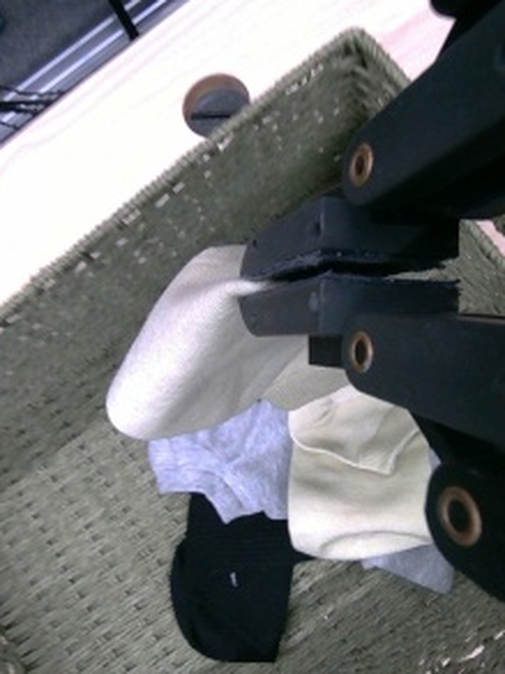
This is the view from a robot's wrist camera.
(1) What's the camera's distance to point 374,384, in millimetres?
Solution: It's 69 millimeters away.
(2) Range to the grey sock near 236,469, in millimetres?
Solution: Looks like 295 millimeters.
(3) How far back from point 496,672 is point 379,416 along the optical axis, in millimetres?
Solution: I'd say 79 millimeters.
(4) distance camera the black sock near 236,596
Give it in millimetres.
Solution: 300 millimeters or so.
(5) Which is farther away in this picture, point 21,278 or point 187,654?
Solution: It's point 21,278.
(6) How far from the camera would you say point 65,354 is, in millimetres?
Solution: It's 309 millimeters away.
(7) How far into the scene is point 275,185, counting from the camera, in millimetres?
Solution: 299 millimeters.
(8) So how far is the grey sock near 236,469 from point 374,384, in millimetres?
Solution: About 238 millimeters.
